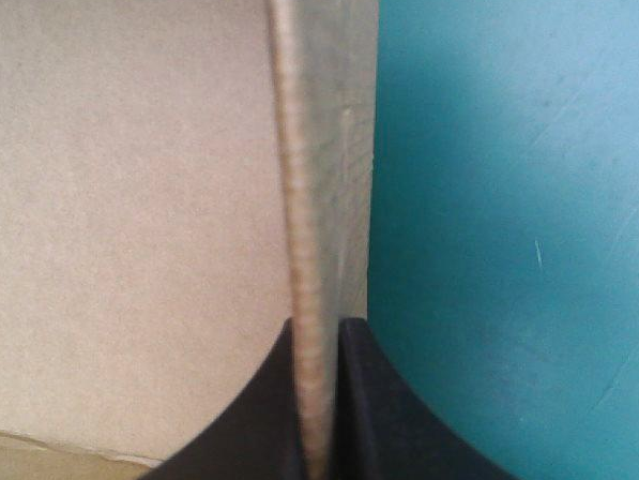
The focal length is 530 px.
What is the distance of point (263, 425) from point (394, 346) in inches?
6.20

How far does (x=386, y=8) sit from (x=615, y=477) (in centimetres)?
19.9

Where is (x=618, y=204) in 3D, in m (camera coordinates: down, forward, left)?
(-0.013, 0.188, -0.106)

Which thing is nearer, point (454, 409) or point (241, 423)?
point (241, 423)

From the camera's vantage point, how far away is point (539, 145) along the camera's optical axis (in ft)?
0.640

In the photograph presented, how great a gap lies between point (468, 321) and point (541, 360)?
3.0 centimetres

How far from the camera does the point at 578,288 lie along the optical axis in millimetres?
198

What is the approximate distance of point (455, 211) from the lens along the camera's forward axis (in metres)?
0.211

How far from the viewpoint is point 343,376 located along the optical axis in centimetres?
9.9

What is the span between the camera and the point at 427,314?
22.1 centimetres

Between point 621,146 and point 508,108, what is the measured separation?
4.0cm

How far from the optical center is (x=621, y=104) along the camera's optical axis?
18.2 cm

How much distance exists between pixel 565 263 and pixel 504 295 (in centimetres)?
2.5

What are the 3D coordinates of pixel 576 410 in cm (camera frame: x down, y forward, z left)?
(6.5, 20.5, -9.7)

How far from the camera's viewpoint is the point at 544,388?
20.9 cm

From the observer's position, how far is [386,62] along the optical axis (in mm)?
212

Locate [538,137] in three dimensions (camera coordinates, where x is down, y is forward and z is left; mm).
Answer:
(-38, 195, -81)

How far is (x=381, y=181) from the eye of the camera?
0.221m

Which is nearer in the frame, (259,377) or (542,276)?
(259,377)

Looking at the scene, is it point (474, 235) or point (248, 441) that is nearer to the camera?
point (248, 441)

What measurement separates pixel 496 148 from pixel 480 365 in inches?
3.42
